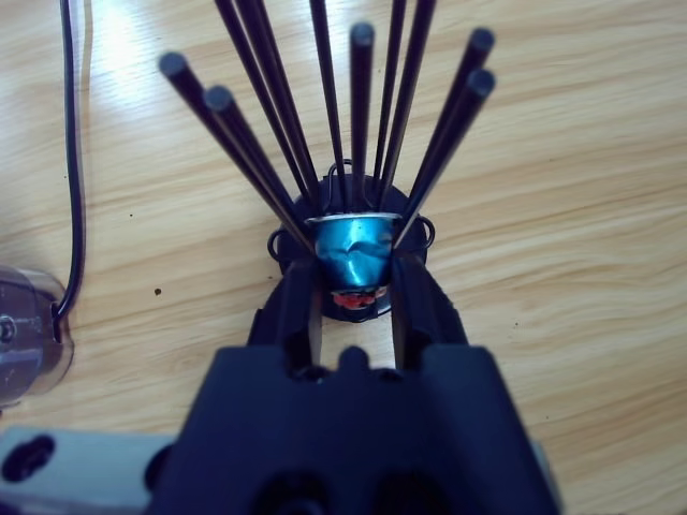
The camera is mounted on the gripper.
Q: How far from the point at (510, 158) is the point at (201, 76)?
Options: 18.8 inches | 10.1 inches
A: 10.1 inches
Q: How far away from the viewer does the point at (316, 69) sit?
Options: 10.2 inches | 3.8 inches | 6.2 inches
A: 10.2 inches
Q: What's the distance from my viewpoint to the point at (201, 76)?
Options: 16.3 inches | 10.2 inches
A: 10.2 inches
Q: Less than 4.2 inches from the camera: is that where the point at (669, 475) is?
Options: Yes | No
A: No
